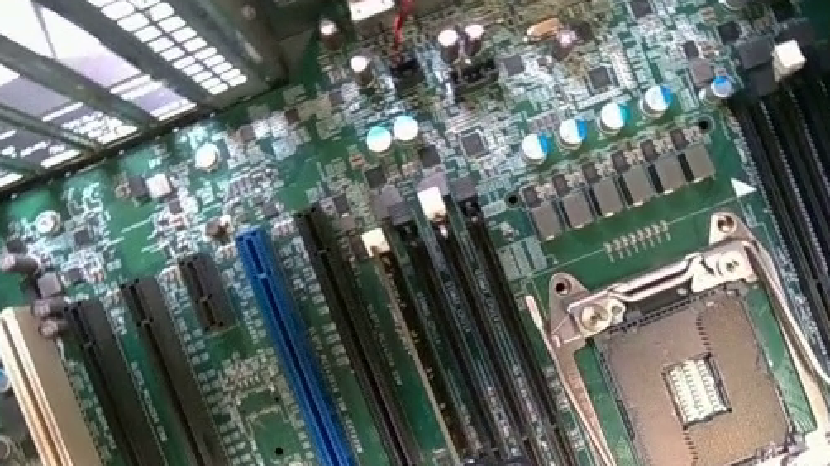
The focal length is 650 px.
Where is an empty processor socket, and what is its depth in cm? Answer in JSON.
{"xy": [696, 395], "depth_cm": 21.1}
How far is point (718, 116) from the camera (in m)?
0.209
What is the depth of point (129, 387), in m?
0.213
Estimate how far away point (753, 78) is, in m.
0.192
